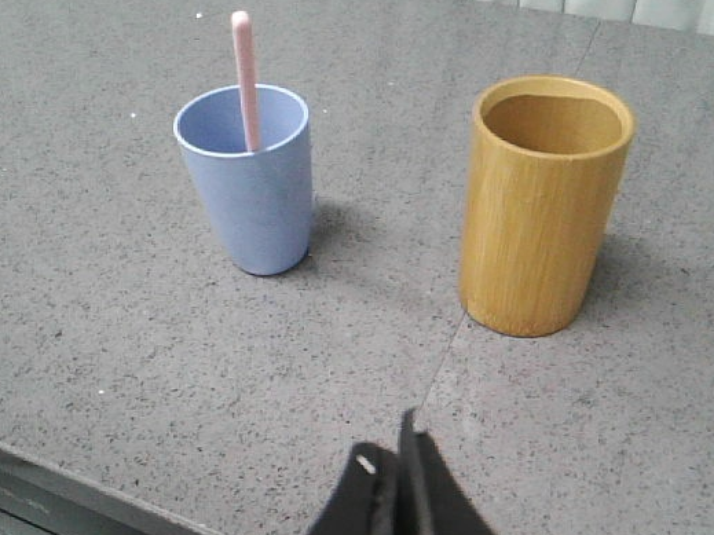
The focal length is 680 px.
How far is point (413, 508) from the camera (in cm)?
9.0
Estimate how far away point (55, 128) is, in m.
0.593
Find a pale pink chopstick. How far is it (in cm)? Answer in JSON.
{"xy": [241, 25], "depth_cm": 27.8}
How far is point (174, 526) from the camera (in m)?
0.342
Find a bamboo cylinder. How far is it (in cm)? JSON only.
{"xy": [549, 135], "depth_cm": 39.4}
